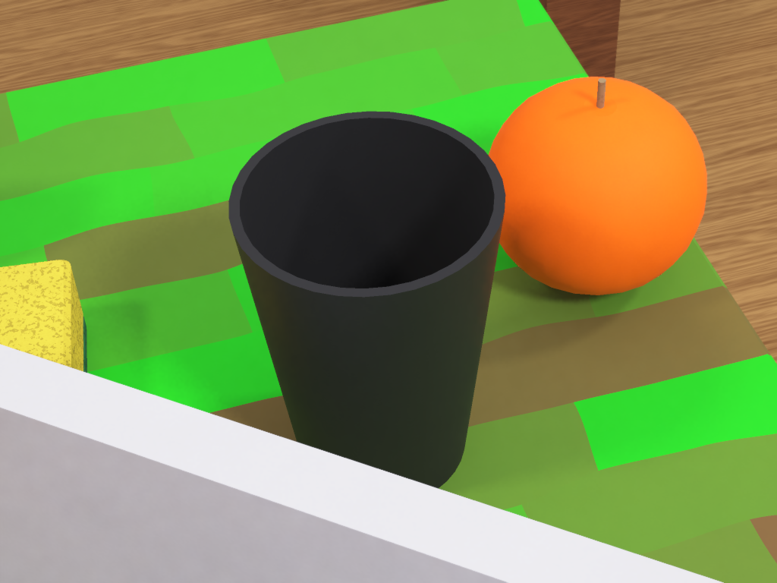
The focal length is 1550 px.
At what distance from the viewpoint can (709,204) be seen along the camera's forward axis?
161.4 centimetres

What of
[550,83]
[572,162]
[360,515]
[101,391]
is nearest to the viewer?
[360,515]

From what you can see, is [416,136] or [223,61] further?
[223,61]

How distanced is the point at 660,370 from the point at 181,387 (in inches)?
6.16

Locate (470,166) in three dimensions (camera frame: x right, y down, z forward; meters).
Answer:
(0.023, -0.035, 0.431)

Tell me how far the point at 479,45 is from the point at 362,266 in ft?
0.62

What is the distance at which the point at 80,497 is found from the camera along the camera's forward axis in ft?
0.94

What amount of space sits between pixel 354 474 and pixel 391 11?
65.29 inches

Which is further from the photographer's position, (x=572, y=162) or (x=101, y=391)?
(x=572, y=162)

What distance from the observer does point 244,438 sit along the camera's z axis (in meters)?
0.27

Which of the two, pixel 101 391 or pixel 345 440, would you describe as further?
pixel 345 440

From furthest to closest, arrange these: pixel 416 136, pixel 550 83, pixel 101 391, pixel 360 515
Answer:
pixel 550 83 → pixel 416 136 → pixel 101 391 → pixel 360 515

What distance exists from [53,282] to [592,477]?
182 mm

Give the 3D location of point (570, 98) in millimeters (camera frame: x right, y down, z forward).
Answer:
(59, -62, 499)

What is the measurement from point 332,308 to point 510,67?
0.25 m

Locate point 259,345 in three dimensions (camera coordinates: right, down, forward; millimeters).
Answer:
(-43, 18, 519)

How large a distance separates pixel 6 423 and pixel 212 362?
23.3 cm

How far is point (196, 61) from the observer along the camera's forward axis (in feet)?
2.07

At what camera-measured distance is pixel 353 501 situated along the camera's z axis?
26.0 cm

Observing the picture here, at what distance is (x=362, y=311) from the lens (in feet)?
1.29

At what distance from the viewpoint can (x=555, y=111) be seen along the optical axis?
495 mm

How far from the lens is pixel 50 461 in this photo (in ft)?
0.93

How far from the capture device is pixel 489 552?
0.826 feet
